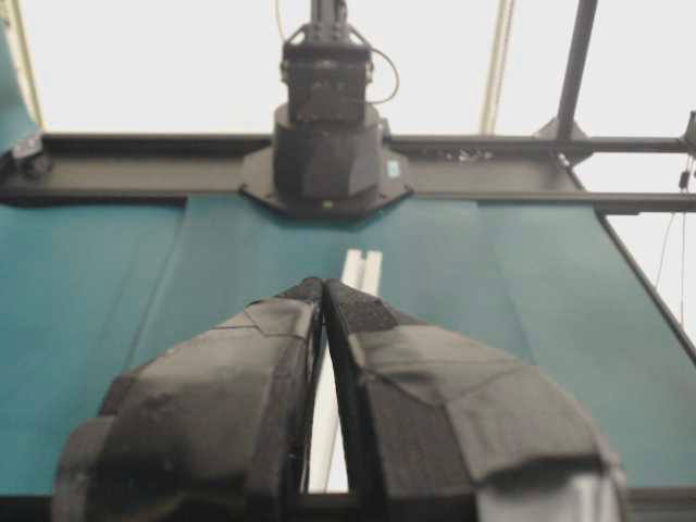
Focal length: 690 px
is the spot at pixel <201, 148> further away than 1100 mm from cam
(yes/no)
no

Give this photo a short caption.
Wrist camera view over a workspace

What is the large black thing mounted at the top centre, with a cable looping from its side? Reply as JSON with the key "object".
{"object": "robot arm base"}

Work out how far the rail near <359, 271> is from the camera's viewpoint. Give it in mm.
611 mm

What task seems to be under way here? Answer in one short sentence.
The task isn't clear, but the closed gripper is held over a long, pale strip-like object.

